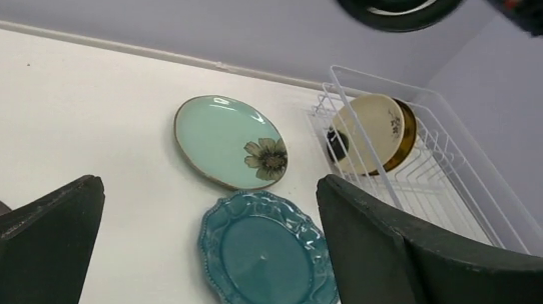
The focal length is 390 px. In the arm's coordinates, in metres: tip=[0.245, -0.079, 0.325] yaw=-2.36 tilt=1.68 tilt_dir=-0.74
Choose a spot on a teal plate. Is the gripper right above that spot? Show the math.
Teal plate: at (265, 254)
Spot straight below the gripper: below the picture
Gap right in the picture ≈ 0.192 m
Gap up in the picture ≈ 0.172 m
Picture right, in the arm's axes = (cos(yaw), sin(yaw)) = (cos(-2.36), sin(-2.36)) = (-0.710, -0.704)
Picture up, in the arm's axes = (-sin(yaw), cos(yaw)) = (0.704, -0.710)
Move = gap right · picture right + gap up · picture up = 0.192 · (-0.710, -0.704) + 0.172 · (0.704, -0.710) = (-0.015, -0.257) m
Goal = tip + move = (0.245, -0.079) + (-0.015, -0.257) = (0.230, -0.336) m
Length of the move = √((-0.015)² + (-0.257)²) = 0.257 m
Lined up (within 0.02 m)? 0.257 ≥ 0.02, so no
